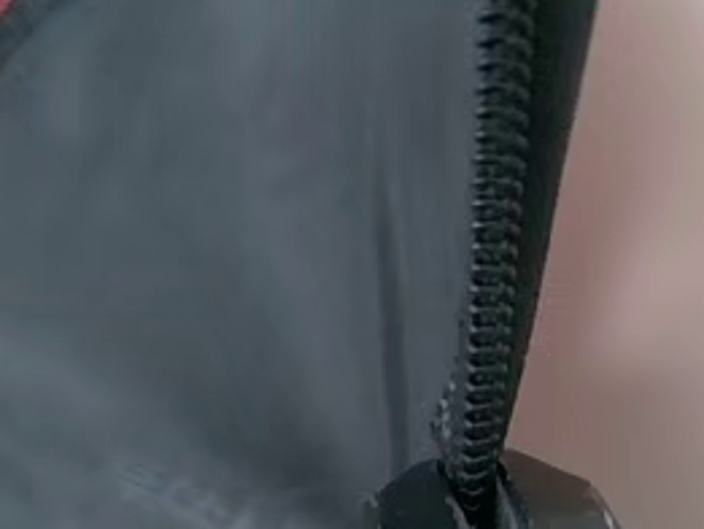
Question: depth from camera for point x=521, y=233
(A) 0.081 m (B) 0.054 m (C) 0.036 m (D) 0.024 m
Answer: (A) 0.081 m

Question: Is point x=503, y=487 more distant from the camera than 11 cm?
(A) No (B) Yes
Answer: (A) No

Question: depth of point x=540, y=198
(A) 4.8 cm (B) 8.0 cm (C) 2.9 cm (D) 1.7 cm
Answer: (B) 8.0 cm

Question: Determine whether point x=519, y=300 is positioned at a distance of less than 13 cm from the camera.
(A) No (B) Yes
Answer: (B) Yes

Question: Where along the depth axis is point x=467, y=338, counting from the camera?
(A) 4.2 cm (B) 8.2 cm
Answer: (B) 8.2 cm

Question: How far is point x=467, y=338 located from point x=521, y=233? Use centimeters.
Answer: 0.9 cm

